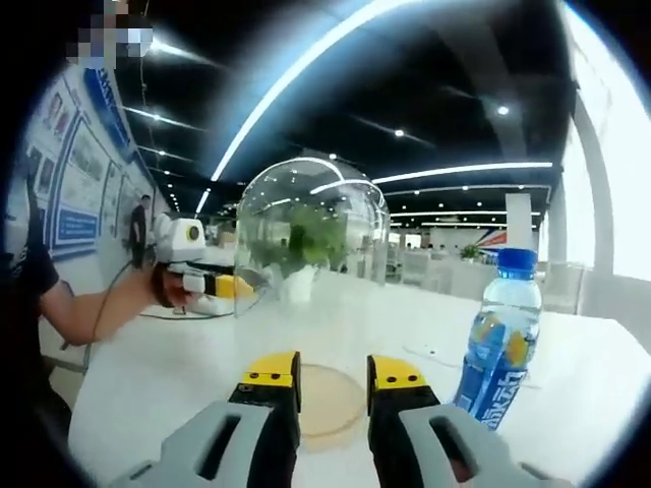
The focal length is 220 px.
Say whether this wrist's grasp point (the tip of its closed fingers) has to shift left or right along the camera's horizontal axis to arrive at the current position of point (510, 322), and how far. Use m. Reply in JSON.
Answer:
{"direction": "right", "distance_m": 0.122}

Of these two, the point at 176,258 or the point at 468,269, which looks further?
the point at 468,269

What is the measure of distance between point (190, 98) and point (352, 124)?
247.9 cm

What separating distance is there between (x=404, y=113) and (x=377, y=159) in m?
1.296

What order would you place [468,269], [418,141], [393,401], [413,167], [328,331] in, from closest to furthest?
[393,401], [328,331], [468,269], [418,141], [413,167]

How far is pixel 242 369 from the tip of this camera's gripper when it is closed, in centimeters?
24.3

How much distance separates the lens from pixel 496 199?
161.77 inches

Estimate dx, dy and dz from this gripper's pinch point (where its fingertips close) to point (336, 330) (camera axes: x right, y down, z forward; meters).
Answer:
(-0.007, 0.135, 0.351)

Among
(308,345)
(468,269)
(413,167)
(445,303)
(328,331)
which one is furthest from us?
(413,167)

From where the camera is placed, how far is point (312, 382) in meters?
0.249

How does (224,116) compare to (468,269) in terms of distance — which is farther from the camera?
(224,116)

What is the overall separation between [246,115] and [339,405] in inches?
135.73

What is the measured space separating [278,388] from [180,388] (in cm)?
24.4

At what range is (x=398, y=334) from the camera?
0.469m

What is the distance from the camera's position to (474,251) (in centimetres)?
300.6

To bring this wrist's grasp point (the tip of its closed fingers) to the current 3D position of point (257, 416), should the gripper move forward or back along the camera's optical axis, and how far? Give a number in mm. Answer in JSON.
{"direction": "back", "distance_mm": 77}

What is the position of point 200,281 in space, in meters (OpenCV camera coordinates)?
(-0.164, 0.039, 0.226)

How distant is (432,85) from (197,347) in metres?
2.912

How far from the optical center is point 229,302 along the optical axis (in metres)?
0.577

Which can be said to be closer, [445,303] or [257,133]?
[445,303]

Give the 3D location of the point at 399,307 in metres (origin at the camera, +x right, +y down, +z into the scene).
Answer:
(0.230, 0.205, 0.720)

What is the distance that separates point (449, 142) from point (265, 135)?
9.990 ft

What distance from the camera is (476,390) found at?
4.85 inches

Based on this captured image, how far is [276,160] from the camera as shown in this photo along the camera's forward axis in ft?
13.254

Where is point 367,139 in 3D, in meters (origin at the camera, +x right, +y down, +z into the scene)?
(0.544, -1.795, 3.157)

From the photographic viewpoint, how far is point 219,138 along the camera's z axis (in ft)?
10.075

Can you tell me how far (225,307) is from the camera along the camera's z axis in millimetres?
526
